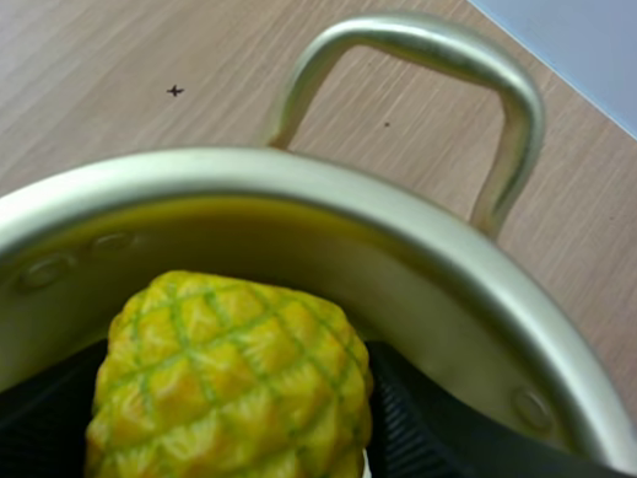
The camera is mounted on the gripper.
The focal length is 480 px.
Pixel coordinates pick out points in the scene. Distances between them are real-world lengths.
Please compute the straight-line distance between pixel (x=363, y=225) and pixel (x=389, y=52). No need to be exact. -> 3 cm
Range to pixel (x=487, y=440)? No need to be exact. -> 7 cm
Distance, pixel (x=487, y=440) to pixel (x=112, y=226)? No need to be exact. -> 8 cm
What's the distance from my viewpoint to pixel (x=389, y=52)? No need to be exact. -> 9 cm
